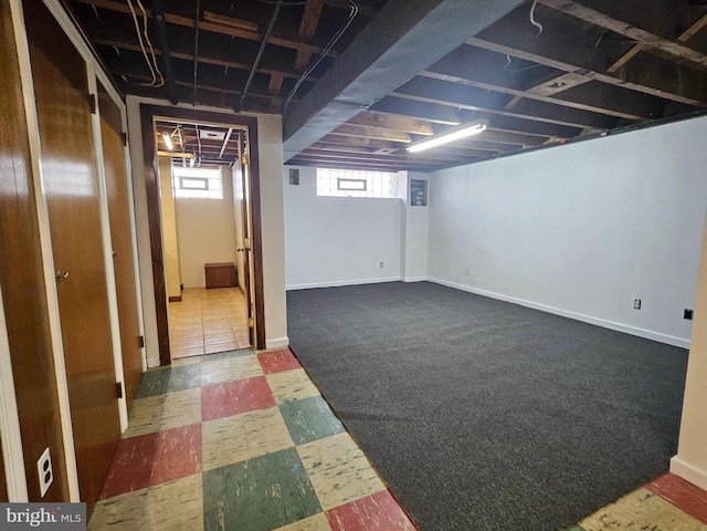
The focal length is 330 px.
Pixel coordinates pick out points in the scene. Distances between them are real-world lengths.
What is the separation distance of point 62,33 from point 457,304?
5.04 metres

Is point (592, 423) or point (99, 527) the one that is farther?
point (592, 423)

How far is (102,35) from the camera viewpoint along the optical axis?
1.90 meters

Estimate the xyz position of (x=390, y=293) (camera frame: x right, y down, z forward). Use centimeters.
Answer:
(68, 52, 605)

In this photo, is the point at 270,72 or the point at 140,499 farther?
the point at 270,72

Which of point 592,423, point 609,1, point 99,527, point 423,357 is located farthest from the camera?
point 423,357

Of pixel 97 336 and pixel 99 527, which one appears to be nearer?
pixel 99 527

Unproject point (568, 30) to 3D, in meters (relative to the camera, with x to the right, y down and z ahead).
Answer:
(1.39, -1.52, 2.14)

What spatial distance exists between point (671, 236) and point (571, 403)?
94.9 inches

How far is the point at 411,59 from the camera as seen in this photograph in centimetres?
165

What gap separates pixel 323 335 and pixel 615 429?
2675mm

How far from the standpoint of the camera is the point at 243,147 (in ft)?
11.1

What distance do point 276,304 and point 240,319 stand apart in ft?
4.59

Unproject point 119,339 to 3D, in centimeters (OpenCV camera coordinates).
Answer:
(-149, 47, 211)

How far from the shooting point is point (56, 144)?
52.8 inches

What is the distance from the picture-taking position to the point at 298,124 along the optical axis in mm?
2852

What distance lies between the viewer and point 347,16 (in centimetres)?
189

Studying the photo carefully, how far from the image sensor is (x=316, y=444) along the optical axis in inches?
77.9

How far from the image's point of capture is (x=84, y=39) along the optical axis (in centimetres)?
177

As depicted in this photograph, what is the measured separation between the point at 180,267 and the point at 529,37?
6580mm

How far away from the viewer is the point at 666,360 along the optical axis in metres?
3.15

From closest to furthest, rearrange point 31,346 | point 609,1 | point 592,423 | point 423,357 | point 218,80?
point 31,346
point 609,1
point 592,423
point 218,80
point 423,357

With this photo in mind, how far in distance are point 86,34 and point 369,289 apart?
17.2ft
